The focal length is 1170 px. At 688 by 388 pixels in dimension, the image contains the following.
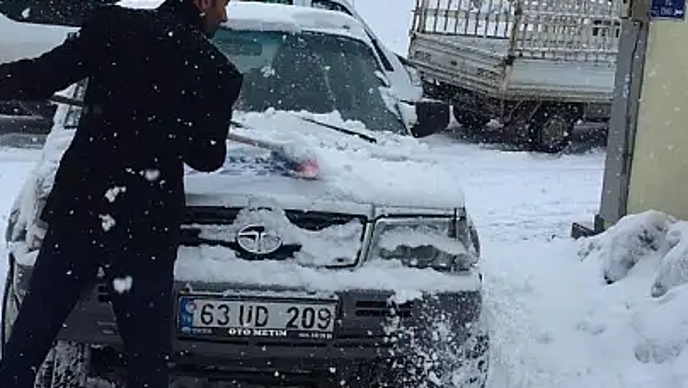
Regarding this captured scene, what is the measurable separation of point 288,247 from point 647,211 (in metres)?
3.60

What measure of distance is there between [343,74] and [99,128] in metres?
2.05

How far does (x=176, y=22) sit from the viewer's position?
381 cm

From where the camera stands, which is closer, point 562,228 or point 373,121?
point 373,121

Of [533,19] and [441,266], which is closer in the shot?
[441,266]

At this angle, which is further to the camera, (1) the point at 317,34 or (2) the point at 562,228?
(2) the point at 562,228

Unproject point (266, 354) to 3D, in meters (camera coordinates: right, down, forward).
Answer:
(-0.27, 0.56, 4.04)

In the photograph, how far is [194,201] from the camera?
4.13 meters

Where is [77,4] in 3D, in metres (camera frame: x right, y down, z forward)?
(-2.90, -2.07, 12.65)

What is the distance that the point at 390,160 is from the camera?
4.83m

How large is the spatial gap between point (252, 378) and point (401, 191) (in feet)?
2.92

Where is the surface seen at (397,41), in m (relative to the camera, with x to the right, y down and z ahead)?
(0.93, -2.66, 20.62)

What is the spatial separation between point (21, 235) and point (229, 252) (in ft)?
2.52

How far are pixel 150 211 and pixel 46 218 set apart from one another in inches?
14.0

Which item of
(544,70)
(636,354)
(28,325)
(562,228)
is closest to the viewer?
(28,325)

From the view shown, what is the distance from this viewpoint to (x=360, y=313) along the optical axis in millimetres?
4108

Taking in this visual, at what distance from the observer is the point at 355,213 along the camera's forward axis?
4.26m

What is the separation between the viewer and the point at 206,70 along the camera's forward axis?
3783 mm

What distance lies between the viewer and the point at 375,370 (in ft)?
14.0

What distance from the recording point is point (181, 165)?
3824 millimetres

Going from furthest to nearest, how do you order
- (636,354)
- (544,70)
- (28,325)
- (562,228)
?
(544,70)
(562,228)
(636,354)
(28,325)

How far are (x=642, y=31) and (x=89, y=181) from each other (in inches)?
187

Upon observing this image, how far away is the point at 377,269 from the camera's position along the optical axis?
4225 millimetres
